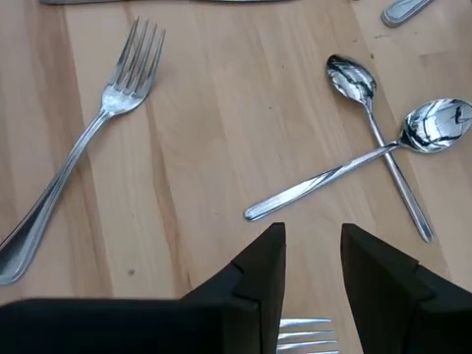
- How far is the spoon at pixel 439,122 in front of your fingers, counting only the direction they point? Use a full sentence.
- In the gripper's forward direction, the gap from the tips to the spoon at pixel 439,122 measures 16.6cm.
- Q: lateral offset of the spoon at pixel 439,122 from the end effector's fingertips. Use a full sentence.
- Relative to the jaws, the side-to-side position of the spoon at pixel 439,122 is 11.7cm right.
